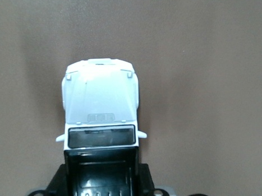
<question>Work out how far the white jeep toy located at (100, 106) is from point (123, 55).
(a) 0.137 meters (b) 0.049 meters (c) 0.082 meters (d) 0.029 meters</question>
<answer>b</answer>
<question>Which is further off, point (37, 89) or point (131, 126)?
(a) point (131, 126) (b) point (37, 89)</question>
<answer>b</answer>
<question>Depth of the white jeep toy located at (100, 106) from the viewer?
(a) 0.215 meters (b) 0.332 meters (c) 0.514 meters (d) 0.139 meters</question>
<answer>d</answer>
